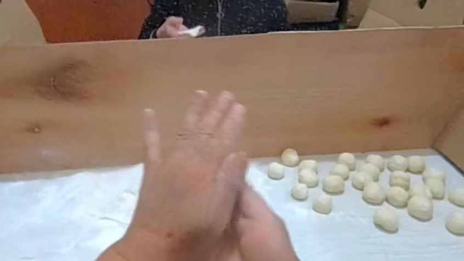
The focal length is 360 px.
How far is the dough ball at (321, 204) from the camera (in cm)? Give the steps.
Endpoints: (312, 204), (332, 204)
True size ≈ 2.9 cm
Size in pixels = 332 − 312 = 20 px
Distance from the camera = focal length × true size / size in pixels = 360 × 2.9 / 20 = 52.2 cm
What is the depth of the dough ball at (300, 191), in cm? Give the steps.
Endpoints: (299, 183), (299, 200)
True size ≈ 2.7 cm
Size in pixels = 200 − 183 = 17 px
Distance from the camera = focal length × true size / size in pixels = 360 × 2.7 / 17 = 57.2 cm
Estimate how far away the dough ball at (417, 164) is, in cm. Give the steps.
Endpoints: (416, 155), (416, 173)
True size ≈ 3.0 cm
Size in pixels = 173 − 155 = 18 px
Distance from the camera = focal length × true size / size in pixels = 360 × 3.0 / 18 = 60.0 cm
